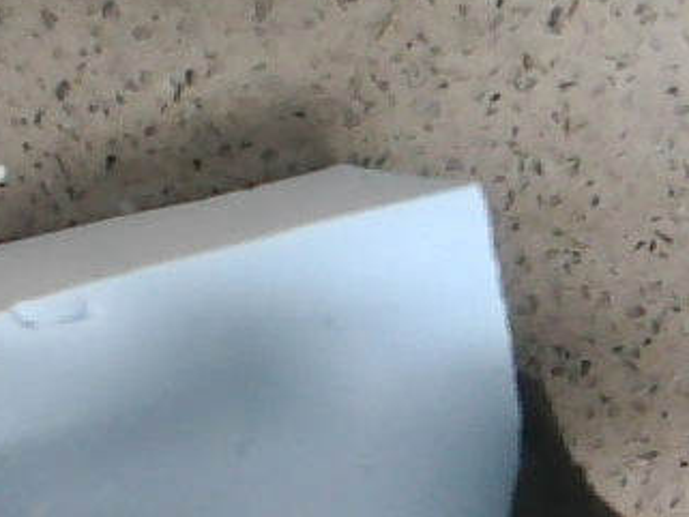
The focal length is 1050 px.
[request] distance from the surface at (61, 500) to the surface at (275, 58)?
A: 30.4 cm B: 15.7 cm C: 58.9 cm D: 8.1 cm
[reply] D
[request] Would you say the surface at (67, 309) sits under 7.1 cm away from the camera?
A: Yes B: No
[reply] B
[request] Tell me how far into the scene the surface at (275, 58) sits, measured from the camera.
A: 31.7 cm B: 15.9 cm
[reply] B
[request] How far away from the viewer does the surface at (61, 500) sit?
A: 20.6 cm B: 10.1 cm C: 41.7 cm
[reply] B
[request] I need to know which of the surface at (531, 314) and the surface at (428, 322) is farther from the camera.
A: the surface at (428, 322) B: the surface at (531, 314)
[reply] B
